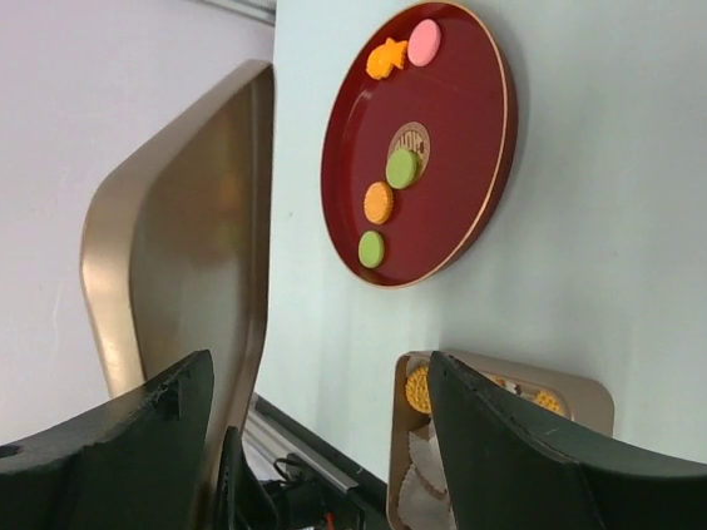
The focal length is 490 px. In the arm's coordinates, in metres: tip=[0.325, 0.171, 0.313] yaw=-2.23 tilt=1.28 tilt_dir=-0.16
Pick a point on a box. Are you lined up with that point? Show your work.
Box: at (588, 402)
Where the gripper would land, going straight down: right of the image
Offset right in the image ≈ -0.074 m
Offset up in the image ≈ -0.032 m
Image right, in the arm's axes = (cos(yaw), sin(yaw)) = (cos(-2.23), sin(-2.23)) = (-0.612, -0.790)
Image up, in the arm's axes = (-sin(yaw), cos(yaw)) = (0.790, -0.612)
Move = offset right × image right + offset up × image up = -0.074 × (-0.612, -0.790) + (-0.032) × (0.790, -0.612) = (0.020, 0.078) m
New position = tip + move = (0.325, 0.171) + (0.020, 0.078) = (0.345, 0.249) m
Distance to move = √(0.020² + 0.078²) = 0.081 m
Lined up (within 0.02 m)? 0.081 ≥ 0.02, so no
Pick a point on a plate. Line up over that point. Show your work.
Plate: at (481, 150)
Where the gripper would land, going straight down: right of the image
Offset right in the image ≈ -0.167 m
Offset up in the image ≈ 0.192 m
Image right, in the arm's axes = (cos(yaw), sin(yaw)) = (cos(-2.23), sin(-2.23)) = (-0.612, -0.790)
Image up, in the arm's axes = (-sin(yaw), cos(yaw)) = (0.790, -0.612)
Move = offset right × image right + offset up × image up = -0.167 × (-0.612, -0.790) + 0.192 × (0.790, -0.612) = (0.254, 0.014) m
New position = tip + move = (0.325, 0.171) + (0.254, 0.014) = (0.579, 0.185) m
Distance to move = √(0.254² + 0.014²) = 0.254 m
Already lined up (within 0.02 m)? 0.254 ≥ 0.02, so no
